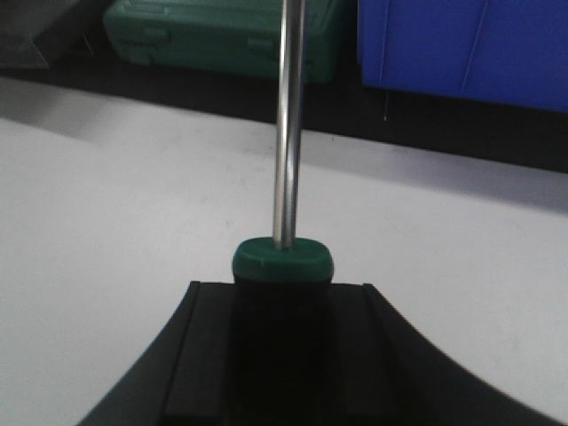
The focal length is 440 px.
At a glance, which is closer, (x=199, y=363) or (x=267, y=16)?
(x=199, y=363)

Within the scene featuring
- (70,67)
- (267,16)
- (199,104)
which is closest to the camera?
(267,16)

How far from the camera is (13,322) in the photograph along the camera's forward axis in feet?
1.56

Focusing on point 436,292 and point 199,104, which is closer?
point 436,292

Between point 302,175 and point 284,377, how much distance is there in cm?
47.4

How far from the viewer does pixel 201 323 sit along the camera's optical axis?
9.0cm

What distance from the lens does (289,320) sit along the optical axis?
0.10 meters

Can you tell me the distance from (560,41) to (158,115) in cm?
52.3

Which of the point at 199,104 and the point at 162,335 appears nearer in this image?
the point at 162,335

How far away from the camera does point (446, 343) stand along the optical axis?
0.42 metres

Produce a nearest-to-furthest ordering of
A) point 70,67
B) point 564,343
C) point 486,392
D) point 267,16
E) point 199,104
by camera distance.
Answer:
point 486,392, point 564,343, point 267,16, point 199,104, point 70,67

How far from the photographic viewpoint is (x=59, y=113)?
27.19 inches

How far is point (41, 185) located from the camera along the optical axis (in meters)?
0.60

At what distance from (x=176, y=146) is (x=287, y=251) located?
0.54 meters

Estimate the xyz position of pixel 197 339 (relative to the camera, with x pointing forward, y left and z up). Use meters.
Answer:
(0.085, 0.016, -0.027)

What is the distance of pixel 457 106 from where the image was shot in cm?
56.7

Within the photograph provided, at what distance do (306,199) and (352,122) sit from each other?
5.24 inches

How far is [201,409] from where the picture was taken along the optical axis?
0.07m

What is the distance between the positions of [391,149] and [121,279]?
1.221ft

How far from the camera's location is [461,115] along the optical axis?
1.846 feet

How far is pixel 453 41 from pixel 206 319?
505 mm

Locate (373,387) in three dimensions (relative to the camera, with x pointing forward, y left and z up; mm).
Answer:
(74, -15, -32)

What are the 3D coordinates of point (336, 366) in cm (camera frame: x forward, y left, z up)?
(8.0, -1.0, -3.1)
